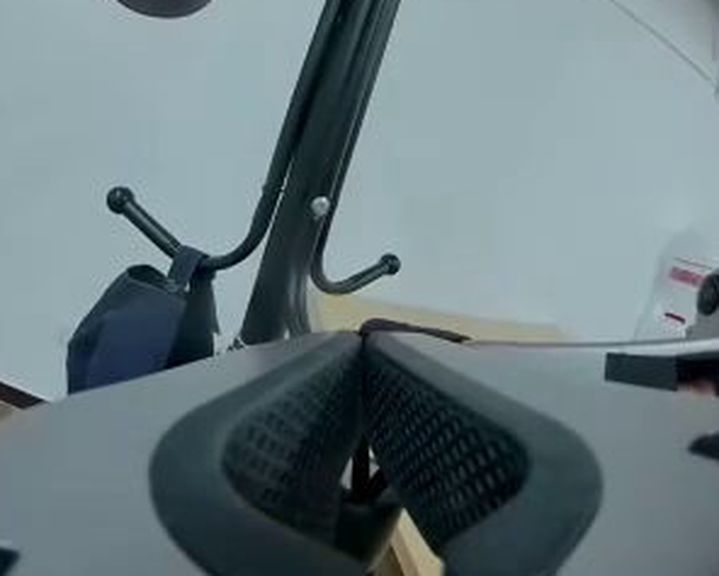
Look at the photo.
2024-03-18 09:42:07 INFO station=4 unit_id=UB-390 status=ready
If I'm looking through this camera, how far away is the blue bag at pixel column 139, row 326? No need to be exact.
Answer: 26 centimetres.
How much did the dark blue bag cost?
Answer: The photo can't show what the bag cost.
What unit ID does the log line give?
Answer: UB-390
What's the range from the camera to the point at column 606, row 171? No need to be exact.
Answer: 138 centimetres.
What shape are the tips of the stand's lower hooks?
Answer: Round, like small balls
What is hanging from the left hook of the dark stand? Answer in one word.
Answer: Bag
